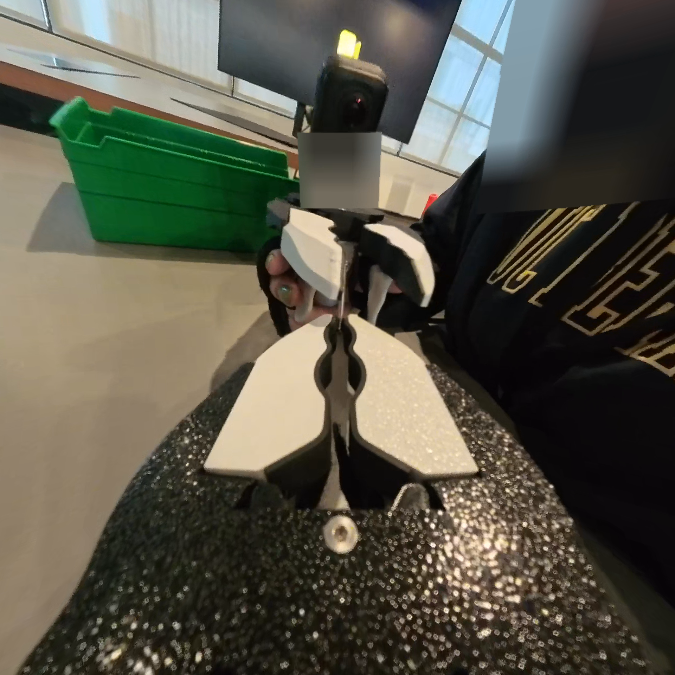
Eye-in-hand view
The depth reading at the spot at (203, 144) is 43.8 centimetres.
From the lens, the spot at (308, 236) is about 13.4 centimetres away.
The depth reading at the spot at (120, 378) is 18.5 centimetres.
